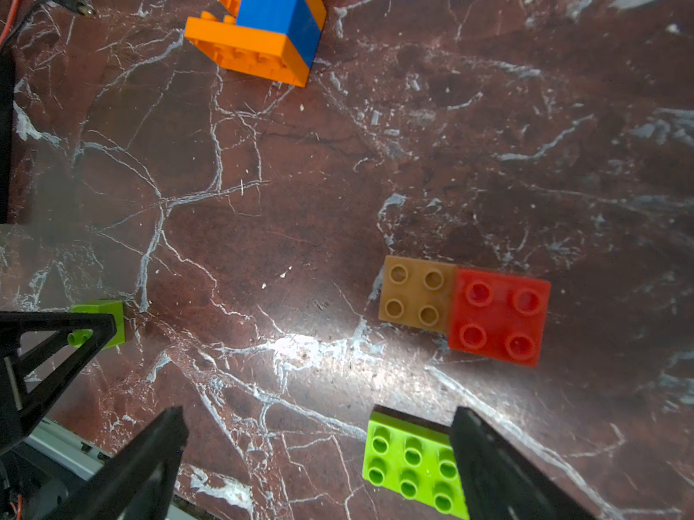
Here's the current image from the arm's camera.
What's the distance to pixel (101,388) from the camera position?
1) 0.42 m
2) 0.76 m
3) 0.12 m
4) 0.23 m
4) 0.23 m
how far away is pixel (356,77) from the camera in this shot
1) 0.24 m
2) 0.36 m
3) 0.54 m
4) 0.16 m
4) 0.16 m
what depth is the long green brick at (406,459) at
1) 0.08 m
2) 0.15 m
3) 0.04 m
2) 0.15 m
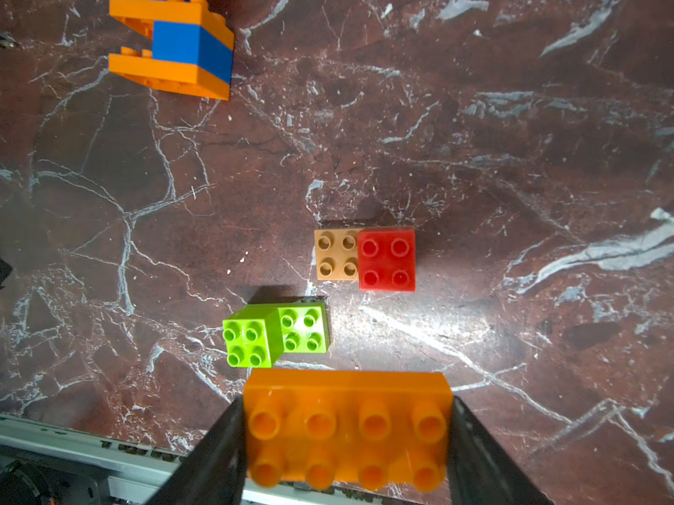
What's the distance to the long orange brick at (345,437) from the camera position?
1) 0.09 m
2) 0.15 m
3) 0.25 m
1) 0.09 m
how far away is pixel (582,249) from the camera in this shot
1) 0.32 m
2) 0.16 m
2) 0.16 m
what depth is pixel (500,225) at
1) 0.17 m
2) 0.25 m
1) 0.17 m
